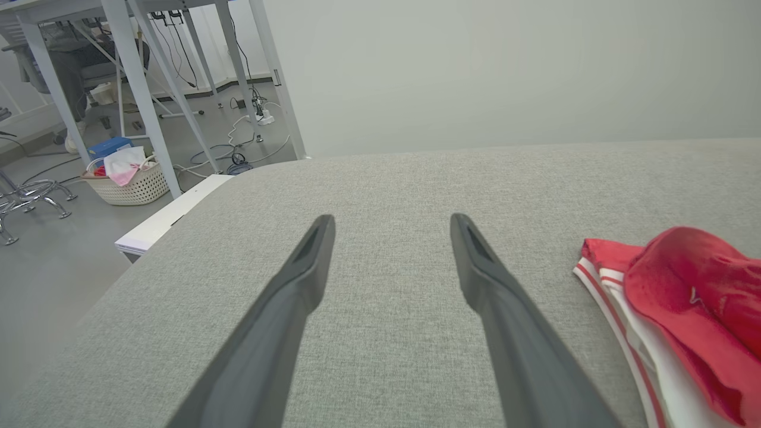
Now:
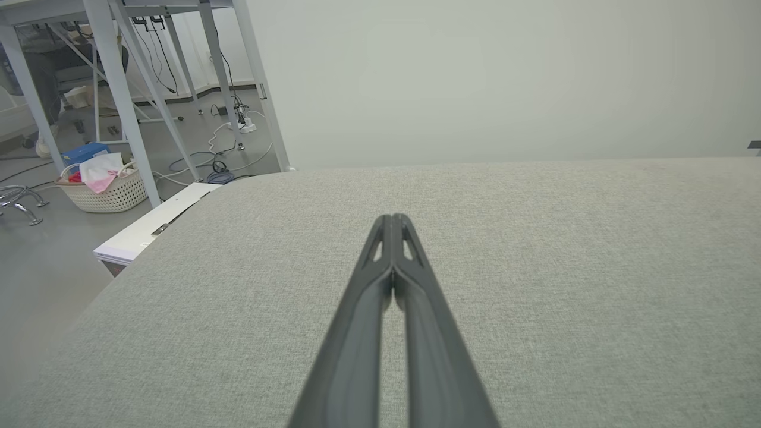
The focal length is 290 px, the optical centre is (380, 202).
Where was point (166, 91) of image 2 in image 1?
[186, 86]
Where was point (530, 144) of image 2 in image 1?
[563, 127]
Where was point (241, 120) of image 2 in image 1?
[259, 112]
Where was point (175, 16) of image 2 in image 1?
[192, 10]
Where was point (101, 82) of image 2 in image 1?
[124, 78]
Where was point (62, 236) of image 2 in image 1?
[89, 229]
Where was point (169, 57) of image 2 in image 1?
[188, 52]
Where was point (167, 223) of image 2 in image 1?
[185, 214]
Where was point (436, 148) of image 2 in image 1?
[459, 133]
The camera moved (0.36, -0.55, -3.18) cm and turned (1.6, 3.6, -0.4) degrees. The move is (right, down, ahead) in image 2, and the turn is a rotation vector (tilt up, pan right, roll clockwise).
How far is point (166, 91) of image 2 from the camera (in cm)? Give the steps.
Same point in image 1: (186, 86)
Lens distortion: small
With the camera's turn undone = (186, 86) rotated by (-1.6, -3.6, 0.4) degrees = (162, 89)
Parallax in x = 162 − 166 = -4 px, too small to triangulate
Estimated depth ≈ 227.7 cm
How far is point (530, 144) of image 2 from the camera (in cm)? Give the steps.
Same point in image 1: (563, 127)
Lens distortion: small
With the camera's turn undone = (563, 127) rotated by (-1.6, -3.6, 0.4) degrees = (538, 139)
Parallax in x = 538 − 530 = 8 px, too small to triangulate
Estimated depth ≈ 68.4 cm
